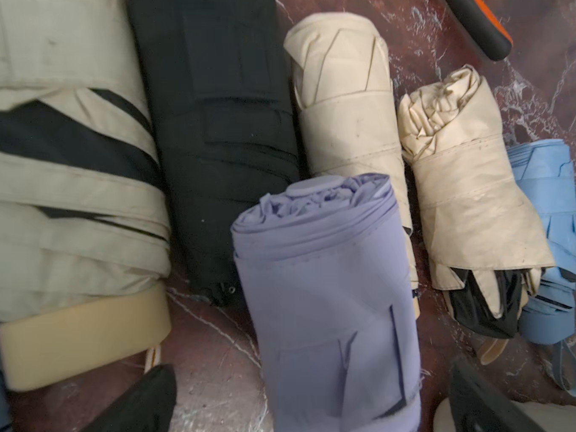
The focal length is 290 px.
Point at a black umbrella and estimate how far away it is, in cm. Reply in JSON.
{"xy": [211, 116], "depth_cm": 11.5}
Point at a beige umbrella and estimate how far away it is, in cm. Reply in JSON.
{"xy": [348, 107], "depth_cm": 13.9}
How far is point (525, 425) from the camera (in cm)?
6.6
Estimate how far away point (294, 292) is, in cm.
9.1
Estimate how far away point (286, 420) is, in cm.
10.3
